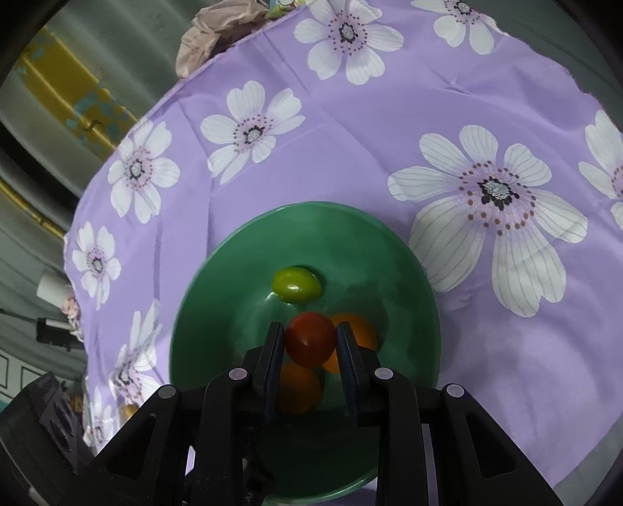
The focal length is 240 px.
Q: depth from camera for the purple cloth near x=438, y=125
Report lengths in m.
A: 0.265m.
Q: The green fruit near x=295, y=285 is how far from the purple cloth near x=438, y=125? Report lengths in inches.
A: 11.8in.
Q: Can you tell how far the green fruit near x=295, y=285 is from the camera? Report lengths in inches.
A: 8.2in.
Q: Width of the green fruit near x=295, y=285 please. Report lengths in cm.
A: 4.5cm.
